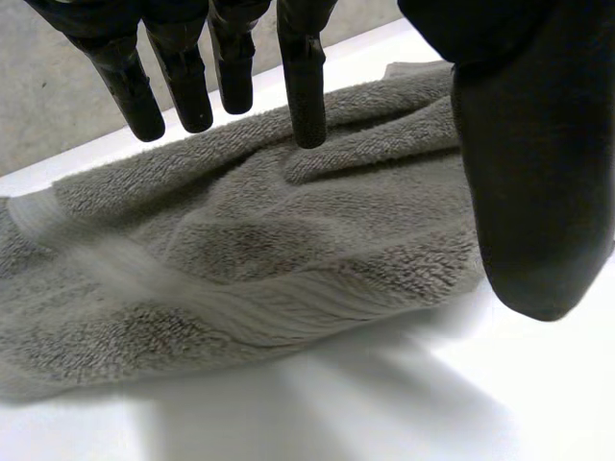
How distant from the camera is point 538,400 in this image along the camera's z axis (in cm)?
20.7

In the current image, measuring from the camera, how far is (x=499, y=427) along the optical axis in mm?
202

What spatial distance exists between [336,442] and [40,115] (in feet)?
2.124

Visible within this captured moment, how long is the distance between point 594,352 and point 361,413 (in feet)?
0.463

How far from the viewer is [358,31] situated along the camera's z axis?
2.804ft

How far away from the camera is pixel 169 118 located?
63.4 cm

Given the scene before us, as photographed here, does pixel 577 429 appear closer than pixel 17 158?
Yes

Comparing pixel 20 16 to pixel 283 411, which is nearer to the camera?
pixel 283 411

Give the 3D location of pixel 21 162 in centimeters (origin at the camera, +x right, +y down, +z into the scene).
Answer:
(-45.4, -11.2, 59.1)

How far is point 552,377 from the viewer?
0.214 metres

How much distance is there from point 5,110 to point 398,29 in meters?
0.748

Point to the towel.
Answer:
(239, 250)

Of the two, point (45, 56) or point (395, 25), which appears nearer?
point (45, 56)

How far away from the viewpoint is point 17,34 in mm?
539

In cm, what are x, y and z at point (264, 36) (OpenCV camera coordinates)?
(-8.6, -39.0, 74.0)

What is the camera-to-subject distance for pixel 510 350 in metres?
0.230

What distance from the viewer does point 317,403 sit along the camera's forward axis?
0.231 m

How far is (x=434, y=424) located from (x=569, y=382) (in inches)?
3.11
